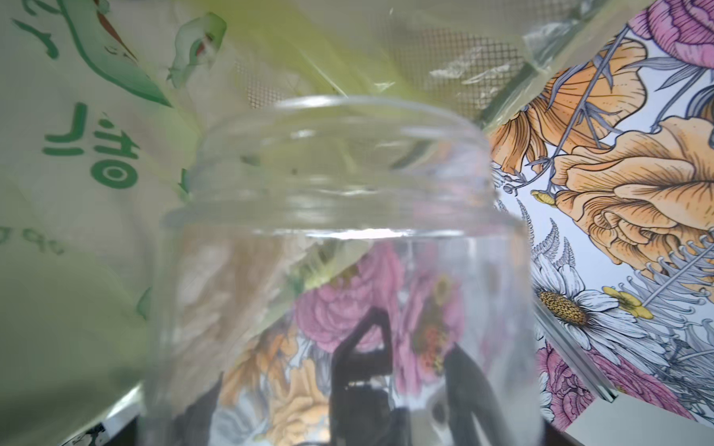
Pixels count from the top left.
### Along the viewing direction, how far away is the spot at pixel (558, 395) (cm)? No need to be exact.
78 cm

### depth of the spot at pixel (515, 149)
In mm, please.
503 mm

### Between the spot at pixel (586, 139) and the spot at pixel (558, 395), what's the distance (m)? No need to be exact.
0.71 m

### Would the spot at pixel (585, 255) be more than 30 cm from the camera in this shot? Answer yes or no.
yes

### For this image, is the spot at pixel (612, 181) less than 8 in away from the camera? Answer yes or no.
no

